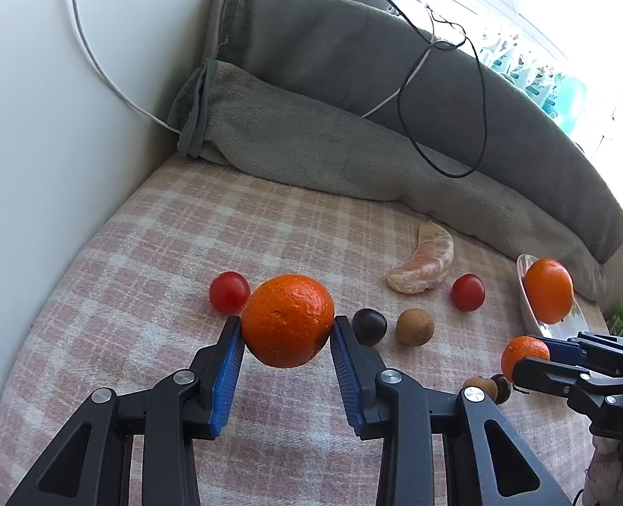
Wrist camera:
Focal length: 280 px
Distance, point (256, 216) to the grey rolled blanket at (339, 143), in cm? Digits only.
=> 12.0
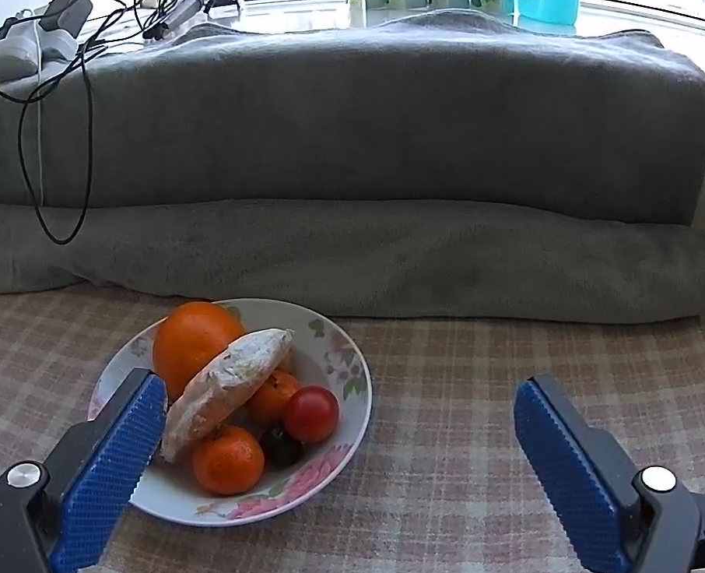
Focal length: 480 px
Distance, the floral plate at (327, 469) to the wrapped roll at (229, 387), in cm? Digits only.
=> 6.8
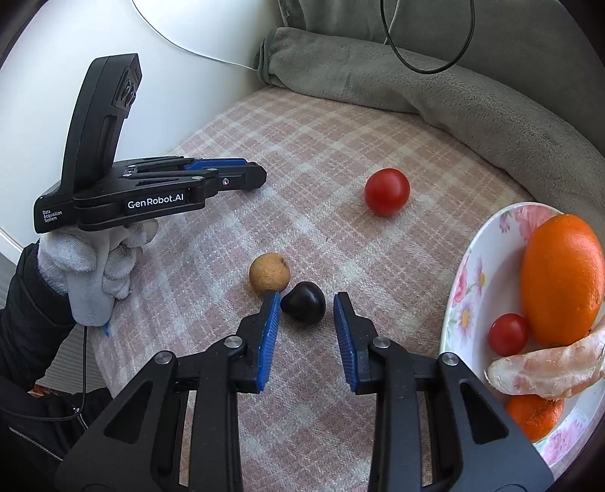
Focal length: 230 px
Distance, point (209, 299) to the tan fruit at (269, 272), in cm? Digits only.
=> 5.7
